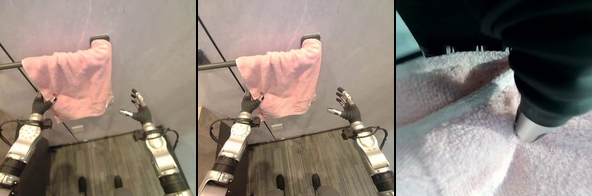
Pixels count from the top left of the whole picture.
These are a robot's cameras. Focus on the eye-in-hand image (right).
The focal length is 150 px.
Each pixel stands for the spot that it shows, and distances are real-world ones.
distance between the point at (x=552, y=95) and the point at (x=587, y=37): 2.8 cm
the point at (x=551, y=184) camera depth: 9.7 cm
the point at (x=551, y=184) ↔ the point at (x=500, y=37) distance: 9.4 cm
